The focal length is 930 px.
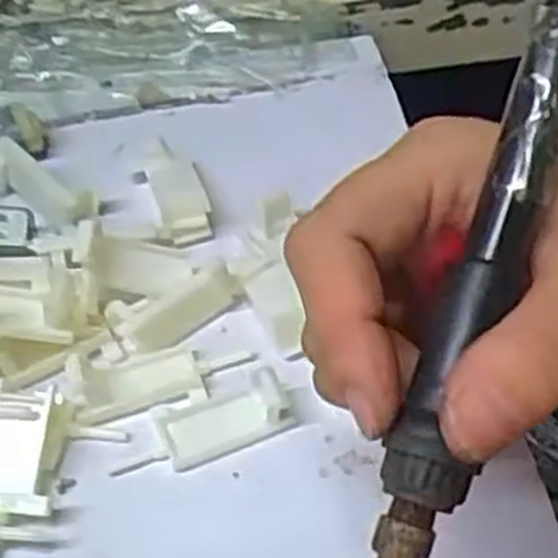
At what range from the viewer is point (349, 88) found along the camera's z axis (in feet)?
1.349

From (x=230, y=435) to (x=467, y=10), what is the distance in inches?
9.85

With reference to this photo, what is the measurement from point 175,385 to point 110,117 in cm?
14.2

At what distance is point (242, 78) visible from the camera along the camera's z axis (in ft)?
1.345

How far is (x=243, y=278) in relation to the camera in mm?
330

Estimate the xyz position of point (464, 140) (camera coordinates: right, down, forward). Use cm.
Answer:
(4.3, -3.2, 21.8)

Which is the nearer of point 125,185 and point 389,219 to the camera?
point 389,219

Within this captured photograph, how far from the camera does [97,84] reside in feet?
1.353

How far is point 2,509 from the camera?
281 millimetres

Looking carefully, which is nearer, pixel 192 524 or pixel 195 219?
pixel 192 524

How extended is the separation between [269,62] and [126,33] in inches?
2.40

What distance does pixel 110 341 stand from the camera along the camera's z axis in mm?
324

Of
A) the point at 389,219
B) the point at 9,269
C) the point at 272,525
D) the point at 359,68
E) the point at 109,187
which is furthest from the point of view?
the point at 359,68

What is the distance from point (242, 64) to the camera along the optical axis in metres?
0.410

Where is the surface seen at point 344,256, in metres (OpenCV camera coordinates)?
(0.014, -0.004, 0.197)

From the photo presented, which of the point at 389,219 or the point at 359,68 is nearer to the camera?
the point at 389,219

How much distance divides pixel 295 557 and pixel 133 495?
5.5 cm

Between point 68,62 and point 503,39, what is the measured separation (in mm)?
205

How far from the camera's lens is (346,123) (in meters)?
0.414

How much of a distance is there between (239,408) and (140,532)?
5.0 centimetres

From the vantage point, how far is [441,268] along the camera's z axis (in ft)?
0.731

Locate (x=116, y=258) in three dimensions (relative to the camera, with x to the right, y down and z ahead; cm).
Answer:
(-5.5, -0.6, 32.8)

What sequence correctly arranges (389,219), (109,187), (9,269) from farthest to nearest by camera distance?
(109,187) > (9,269) > (389,219)
